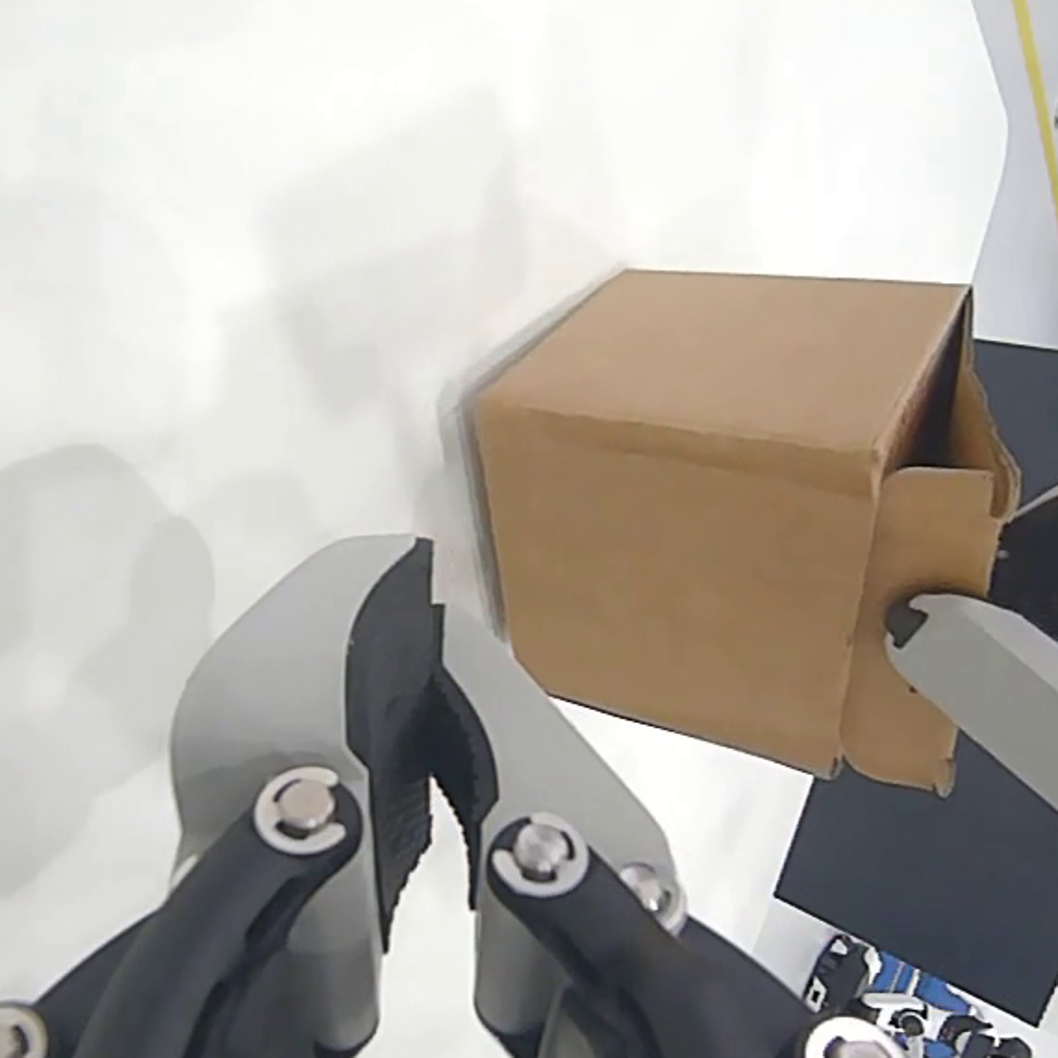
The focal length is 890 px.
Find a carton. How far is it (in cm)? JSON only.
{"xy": [693, 525], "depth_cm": 17.4}
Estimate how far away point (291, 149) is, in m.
0.144
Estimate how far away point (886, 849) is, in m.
1.086
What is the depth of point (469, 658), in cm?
11.5
